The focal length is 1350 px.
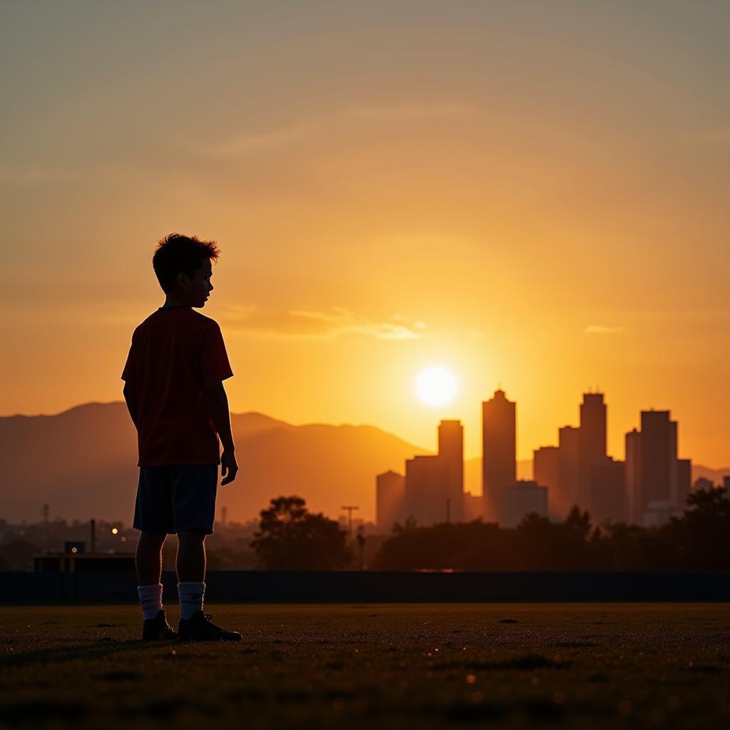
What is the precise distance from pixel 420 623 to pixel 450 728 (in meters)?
8.17

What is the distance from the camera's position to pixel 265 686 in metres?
4.35

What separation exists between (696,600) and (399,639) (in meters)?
35.4

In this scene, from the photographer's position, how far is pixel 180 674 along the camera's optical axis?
4738mm

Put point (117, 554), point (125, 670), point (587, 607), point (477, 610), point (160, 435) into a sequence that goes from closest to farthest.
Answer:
point (125, 670) → point (160, 435) → point (477, 610) → point (587, 607) → point (117, 554)

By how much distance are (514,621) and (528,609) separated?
34.2 ft

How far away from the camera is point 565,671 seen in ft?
16.4

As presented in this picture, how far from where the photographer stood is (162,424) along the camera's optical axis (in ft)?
23.9

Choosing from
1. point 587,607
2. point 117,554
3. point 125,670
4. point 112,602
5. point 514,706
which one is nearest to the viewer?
point 514,706

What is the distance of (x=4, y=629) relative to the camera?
33.0ft

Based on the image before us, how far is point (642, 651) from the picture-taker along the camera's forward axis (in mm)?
6387

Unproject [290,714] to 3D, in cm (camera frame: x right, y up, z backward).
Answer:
(-20, -94, -363)

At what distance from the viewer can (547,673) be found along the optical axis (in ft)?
16.2

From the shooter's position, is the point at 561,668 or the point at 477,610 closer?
the point at 561,668

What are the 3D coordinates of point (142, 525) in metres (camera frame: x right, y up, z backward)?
(-1.20, -0.87, -7.27)

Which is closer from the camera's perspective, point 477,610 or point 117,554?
point 477,610

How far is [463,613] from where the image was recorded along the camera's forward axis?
18.3m

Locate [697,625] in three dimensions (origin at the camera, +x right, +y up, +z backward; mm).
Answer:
(2835, -2221, -11469)

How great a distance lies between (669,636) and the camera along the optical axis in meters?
8.72

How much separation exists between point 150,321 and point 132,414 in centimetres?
54

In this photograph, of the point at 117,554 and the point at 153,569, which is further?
the point at 117,554

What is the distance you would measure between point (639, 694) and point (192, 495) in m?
3.43

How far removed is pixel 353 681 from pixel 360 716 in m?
0.93
